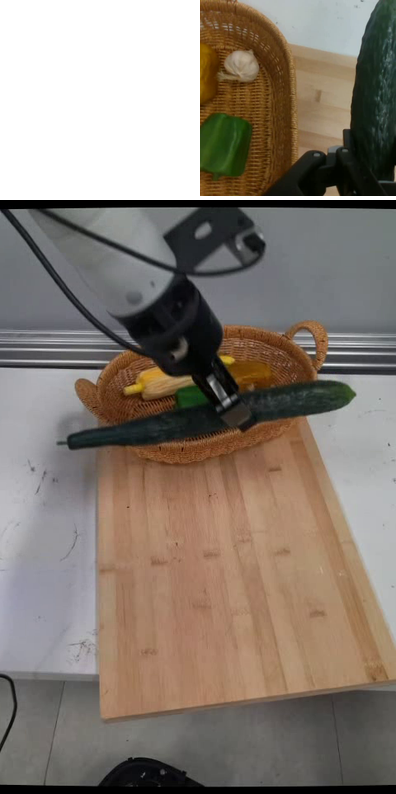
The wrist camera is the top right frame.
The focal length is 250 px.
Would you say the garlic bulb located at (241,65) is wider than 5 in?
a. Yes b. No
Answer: b. No
